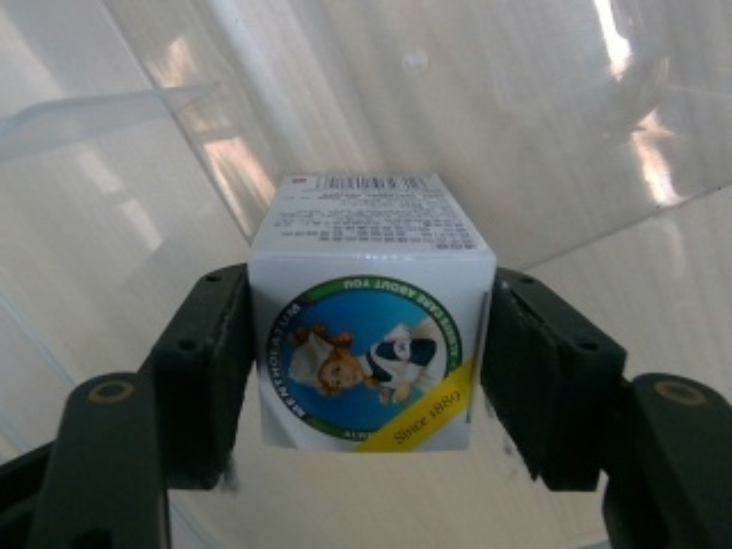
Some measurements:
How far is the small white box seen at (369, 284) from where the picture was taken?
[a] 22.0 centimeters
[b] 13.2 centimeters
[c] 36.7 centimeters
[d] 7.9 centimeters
d
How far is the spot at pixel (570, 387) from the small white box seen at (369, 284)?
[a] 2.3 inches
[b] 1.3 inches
b
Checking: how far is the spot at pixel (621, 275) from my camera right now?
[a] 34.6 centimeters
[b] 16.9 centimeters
b
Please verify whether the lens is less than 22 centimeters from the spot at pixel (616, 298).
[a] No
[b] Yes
b
